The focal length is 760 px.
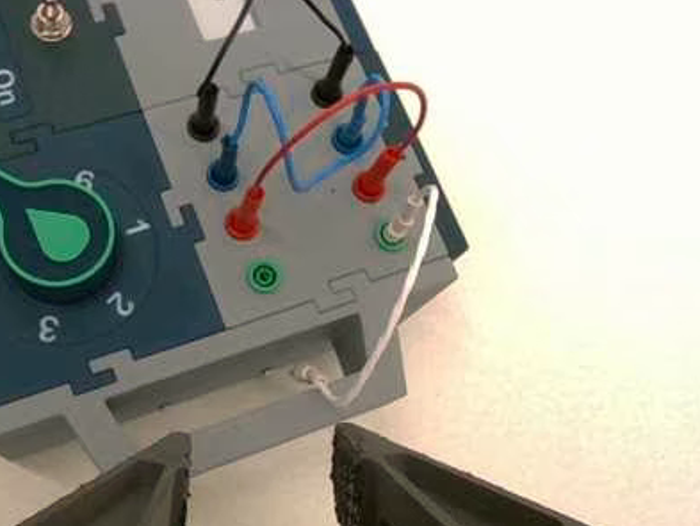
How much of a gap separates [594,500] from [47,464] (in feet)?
0.886

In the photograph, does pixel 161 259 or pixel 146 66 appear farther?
pixel 146 66

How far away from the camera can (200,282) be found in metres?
0.292

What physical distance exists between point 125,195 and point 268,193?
0.058 m

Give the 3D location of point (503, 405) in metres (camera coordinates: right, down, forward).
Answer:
(0.076, 0.073, 0.401)

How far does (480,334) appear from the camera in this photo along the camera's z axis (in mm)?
411

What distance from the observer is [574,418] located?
0.409m

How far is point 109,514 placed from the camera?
9.0 cm

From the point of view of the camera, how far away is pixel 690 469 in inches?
16.41

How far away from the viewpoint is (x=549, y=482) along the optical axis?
39.4 cm

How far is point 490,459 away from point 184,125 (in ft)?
0.725

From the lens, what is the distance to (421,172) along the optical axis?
33.8 centimetres

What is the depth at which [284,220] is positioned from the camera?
0.310 meters

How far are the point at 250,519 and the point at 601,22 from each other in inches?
14.34

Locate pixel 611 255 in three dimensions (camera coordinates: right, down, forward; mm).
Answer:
(140, -3, 449)

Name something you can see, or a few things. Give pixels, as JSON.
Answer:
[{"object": "grey handle", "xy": [236, 412]}]

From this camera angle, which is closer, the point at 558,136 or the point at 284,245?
the point at 284,245

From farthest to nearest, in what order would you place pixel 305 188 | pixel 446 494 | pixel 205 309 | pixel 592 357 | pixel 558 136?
1. pixel 558 136
2. pixel 592 357
3. pixel 305 188
4. pixel 205 309
5. pixel 446 494
